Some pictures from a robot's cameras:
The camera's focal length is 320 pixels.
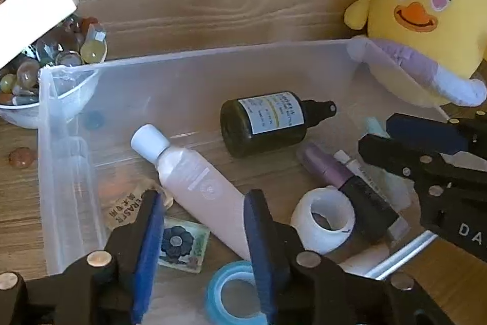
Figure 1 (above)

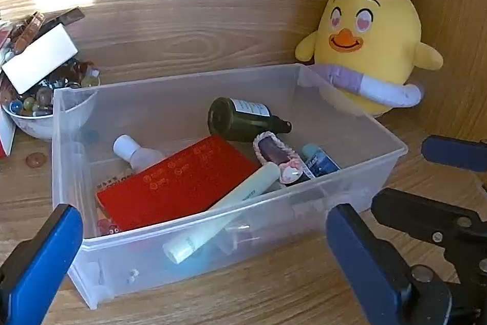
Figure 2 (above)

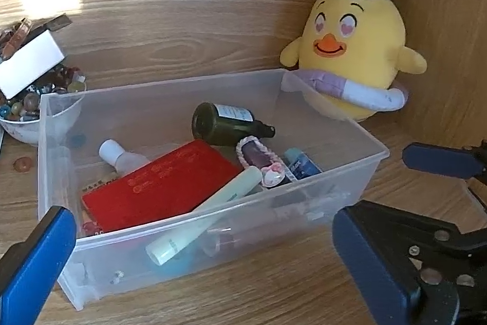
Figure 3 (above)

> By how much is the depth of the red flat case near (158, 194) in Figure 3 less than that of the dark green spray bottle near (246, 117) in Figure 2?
59 mm
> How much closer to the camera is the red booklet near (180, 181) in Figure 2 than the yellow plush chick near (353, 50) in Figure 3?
97 mm
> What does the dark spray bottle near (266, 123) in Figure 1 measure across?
39 mm
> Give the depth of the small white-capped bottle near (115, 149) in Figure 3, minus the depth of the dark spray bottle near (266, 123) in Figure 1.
80 mm
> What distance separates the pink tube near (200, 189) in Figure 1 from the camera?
190 mm
